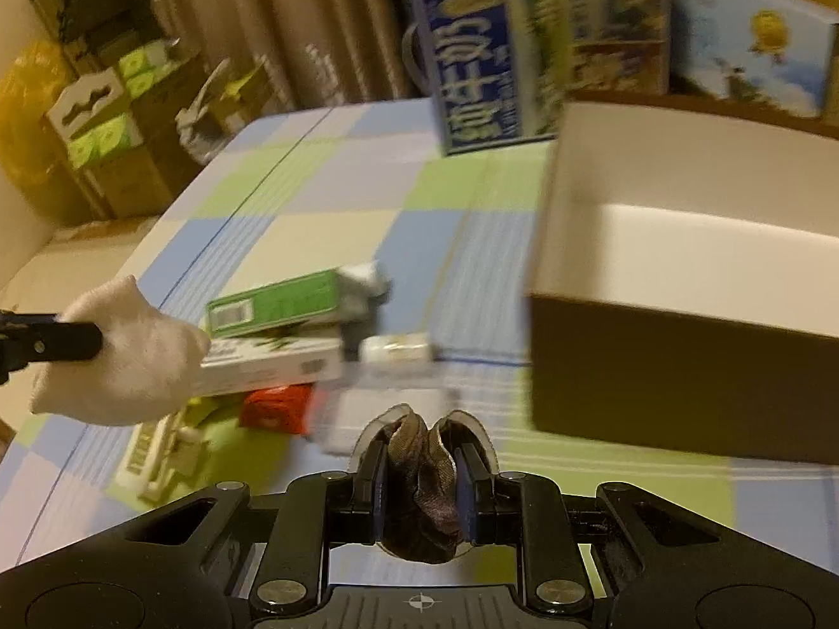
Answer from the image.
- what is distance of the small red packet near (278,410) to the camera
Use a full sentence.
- The z-distance from the camera to the small red packet near (278,410) is 32.1 cm.
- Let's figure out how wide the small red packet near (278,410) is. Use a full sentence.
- The width across the small red packet near (278,410) works out to 3.1 cm.
